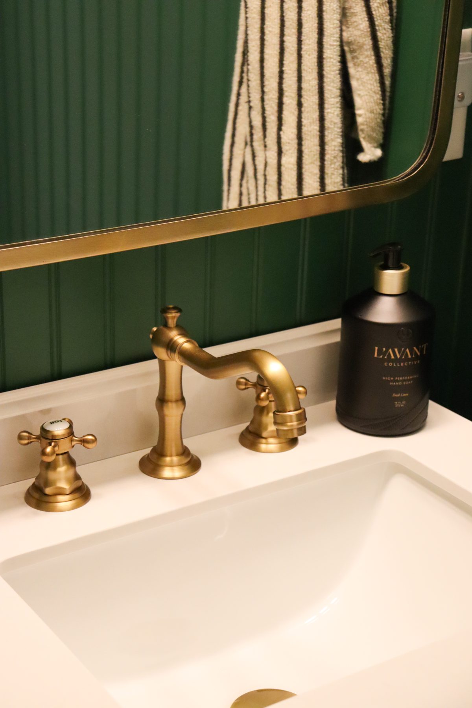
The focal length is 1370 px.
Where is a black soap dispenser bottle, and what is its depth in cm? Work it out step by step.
Location: (386, 353)
Endpoints: (380, 434), (393, 243)
Apparent size = √((393 − 380)² + (434 − 243)²) = 191 px
True size ≈ 18.7 cm
Depth = focal length × true size / apparent size = 1370 × 18.7 / 191 = 134.1 cm
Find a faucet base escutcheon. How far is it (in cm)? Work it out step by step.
Location: (170, 465)
Endpoints: (139, 465), (201, 464)
Apparent size = √((201 − 139)² + (465 − 464)²) = 62 px
True size ≈ 5.8 cm
Depth = focal length × true size / apparent size = 1370 × 5.8 / 62 = 128.2 cm
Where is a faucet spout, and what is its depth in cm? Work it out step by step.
Location: (209, 367)
Endpoints: (156, 408), (286, 370)
Apparent size = √((286 − 156)² + (408 − 370)²) = 135 px
True size ≈ 12.4 cm
Depth = focal length × true size / apparent size = 1370 × 12.4 / 135 = 125.8 cm
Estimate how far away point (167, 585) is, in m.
1.255
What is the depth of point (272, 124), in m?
1.288
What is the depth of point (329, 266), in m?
1.438
